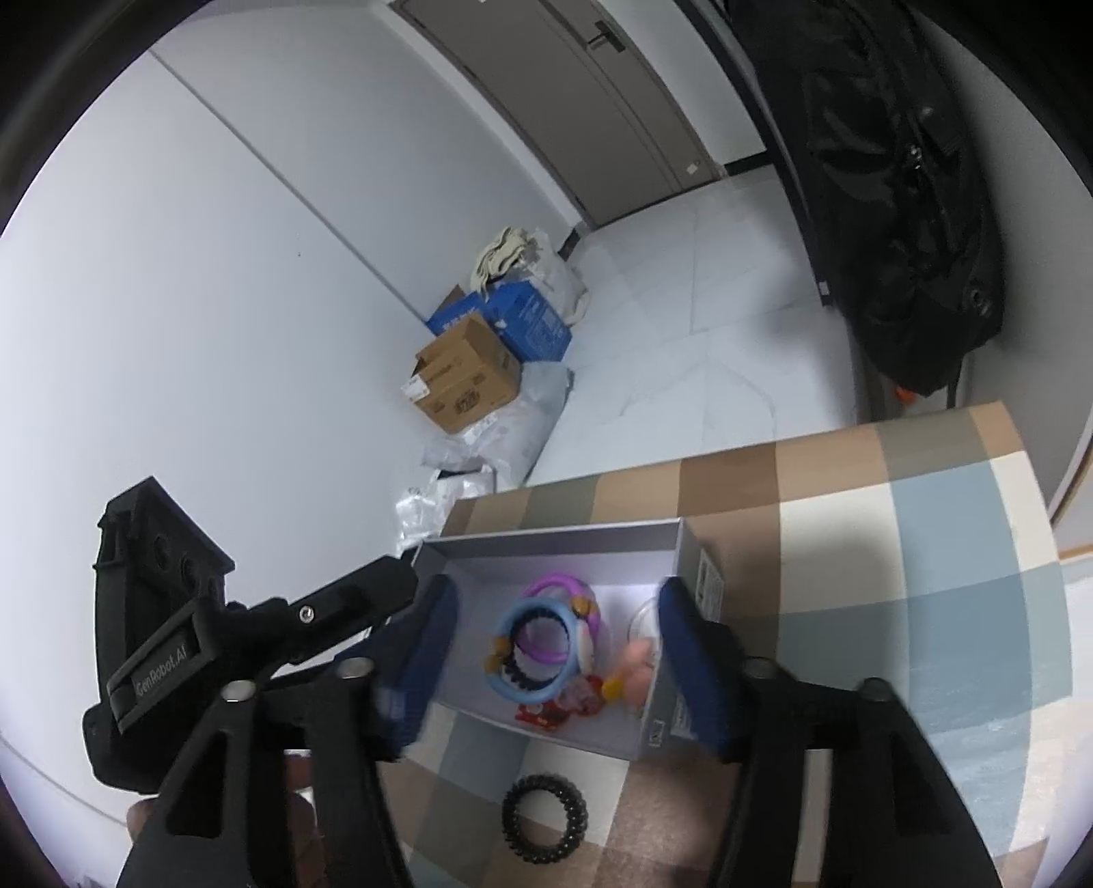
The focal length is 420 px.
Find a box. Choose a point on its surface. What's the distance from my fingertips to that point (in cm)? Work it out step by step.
Where the fingertips would meet: pixel (561, 590), depth ≈ 12.9 cm
Box: pixel (464, 374), depth ≈ 106.8 cm
Ahead = object depth - fingertip depth = 106.8 - 12.9 = 93.9 cm
Right of the fingertips ≈ -24.7 cm
Down from the fingertips ≈ -29.9 cm
Distance = √(ahead² + right² + down²) = √(93.9² + (-24.7)² + (-29.9)²) = 101.6 cm
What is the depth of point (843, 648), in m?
0.14
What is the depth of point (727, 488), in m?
0.23
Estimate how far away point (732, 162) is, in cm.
160.9
